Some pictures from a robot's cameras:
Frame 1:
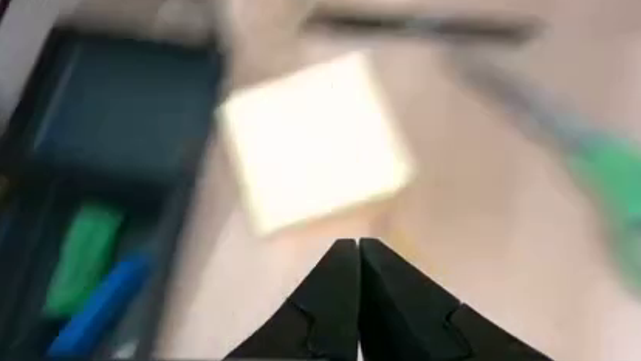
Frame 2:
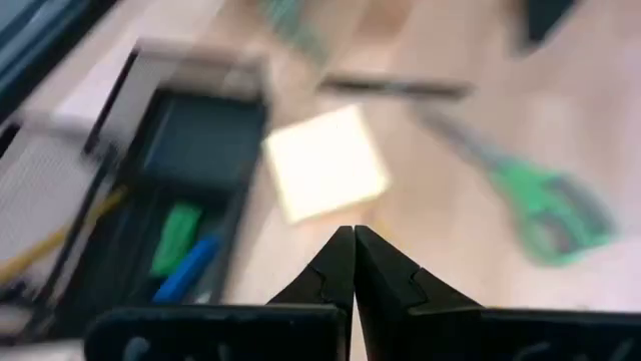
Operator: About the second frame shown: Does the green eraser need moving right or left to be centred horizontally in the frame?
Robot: right
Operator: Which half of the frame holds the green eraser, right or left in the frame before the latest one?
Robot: left
